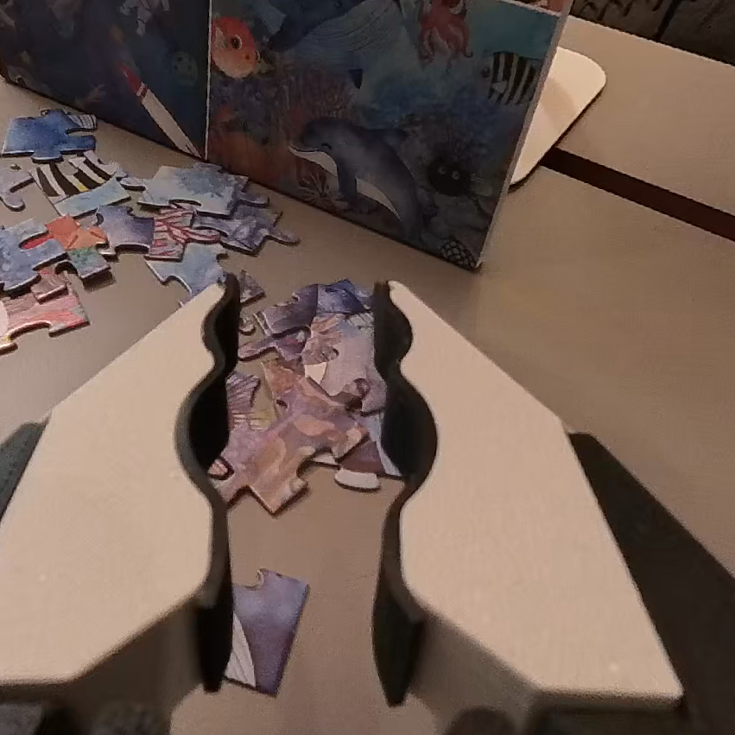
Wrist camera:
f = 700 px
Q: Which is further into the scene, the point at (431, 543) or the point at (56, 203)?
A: The point at (56, 203).
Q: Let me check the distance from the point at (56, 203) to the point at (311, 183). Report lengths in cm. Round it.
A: Approximately 12cm.
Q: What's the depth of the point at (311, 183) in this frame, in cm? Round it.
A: Approximately 33cm.
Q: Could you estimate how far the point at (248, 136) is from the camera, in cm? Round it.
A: Approximately 33cm.
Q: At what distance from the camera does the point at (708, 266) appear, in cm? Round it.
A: Approximately 34cm.
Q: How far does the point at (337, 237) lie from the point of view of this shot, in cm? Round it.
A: Approximately 33cm.
